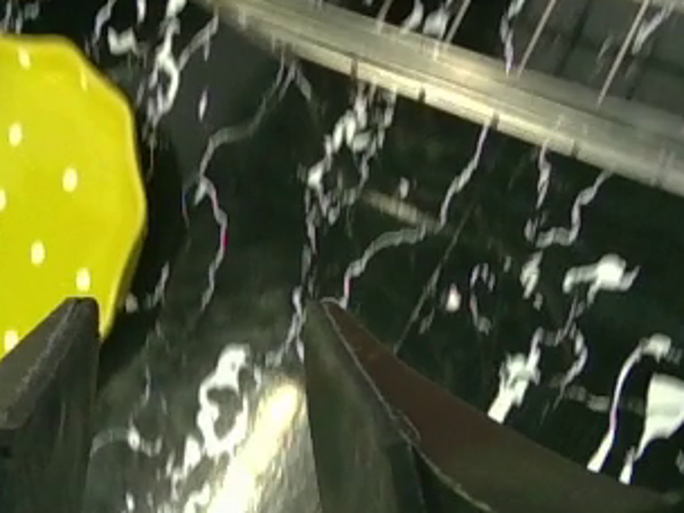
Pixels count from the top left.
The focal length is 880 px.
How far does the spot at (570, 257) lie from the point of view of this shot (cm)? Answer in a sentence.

Its depth is about 33.7 cm.

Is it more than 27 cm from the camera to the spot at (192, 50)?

yes

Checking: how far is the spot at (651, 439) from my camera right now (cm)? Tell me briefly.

About 31.4 cm from the camera.

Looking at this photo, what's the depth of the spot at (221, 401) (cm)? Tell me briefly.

35.7 cm, roughly.

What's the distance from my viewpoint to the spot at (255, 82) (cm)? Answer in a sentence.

The spot at (255, 82) sits about 39.2 cm away.

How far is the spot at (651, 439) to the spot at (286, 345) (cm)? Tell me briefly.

Close to 13.3 cm.

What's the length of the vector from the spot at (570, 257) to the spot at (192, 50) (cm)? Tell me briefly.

Close to 19.3 cm.

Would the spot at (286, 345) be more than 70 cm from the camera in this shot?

no

